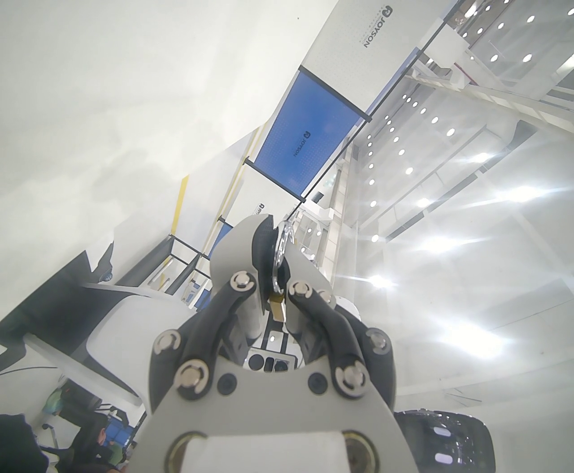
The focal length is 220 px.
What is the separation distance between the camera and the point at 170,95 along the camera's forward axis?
0.169 meters

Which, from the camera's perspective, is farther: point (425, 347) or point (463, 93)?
point (463, 93)

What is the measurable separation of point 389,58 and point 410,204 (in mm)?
5182

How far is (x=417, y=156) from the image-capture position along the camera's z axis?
7013 mm

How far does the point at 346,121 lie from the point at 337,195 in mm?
5889

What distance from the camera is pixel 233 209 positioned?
4.285 m

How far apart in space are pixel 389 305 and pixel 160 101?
21.477 ft

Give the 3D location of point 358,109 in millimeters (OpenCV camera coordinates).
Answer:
(948, -1516, 2503)

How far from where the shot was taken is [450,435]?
455mm

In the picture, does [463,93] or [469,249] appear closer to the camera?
[469,249]

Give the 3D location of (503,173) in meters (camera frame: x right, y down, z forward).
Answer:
(5.227, -1.464, 4.597)

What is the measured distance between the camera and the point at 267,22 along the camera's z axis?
0.226 metres

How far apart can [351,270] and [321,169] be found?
496.9cm

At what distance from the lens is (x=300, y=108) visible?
2716mm

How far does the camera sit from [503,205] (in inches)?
172.56

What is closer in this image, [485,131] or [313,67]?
[313,67]

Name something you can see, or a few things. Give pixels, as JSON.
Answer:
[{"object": "silver shackle", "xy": [284, 242]}]

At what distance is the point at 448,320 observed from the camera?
4451mm
